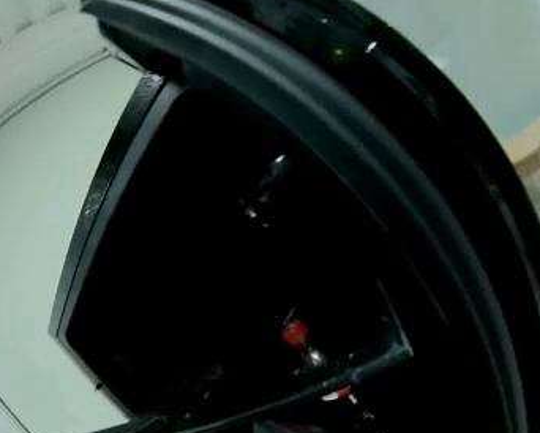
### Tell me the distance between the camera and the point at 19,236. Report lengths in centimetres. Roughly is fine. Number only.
71

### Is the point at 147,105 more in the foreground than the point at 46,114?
Yes.

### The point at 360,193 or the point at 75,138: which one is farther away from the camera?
point at 75,138

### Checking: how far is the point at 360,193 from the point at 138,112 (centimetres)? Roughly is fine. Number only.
13

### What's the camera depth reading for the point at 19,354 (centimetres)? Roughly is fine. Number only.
52

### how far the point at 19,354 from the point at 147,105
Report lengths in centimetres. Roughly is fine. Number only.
117

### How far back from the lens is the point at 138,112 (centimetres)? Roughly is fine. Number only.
13

